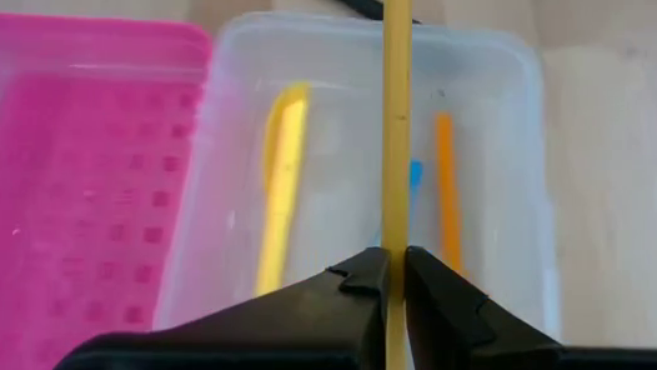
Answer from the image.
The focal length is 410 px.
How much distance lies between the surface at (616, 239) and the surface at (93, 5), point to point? About 291 mm.
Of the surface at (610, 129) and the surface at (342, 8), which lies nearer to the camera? The surface at (610, 129).
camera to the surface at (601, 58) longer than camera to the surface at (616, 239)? Yep.
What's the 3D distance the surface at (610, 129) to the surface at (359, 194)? About 121 mm.
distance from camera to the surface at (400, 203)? About 104 mm.
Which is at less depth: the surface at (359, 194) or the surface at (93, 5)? The surface at (359, 194).
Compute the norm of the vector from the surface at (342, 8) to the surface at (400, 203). About 151 mm.
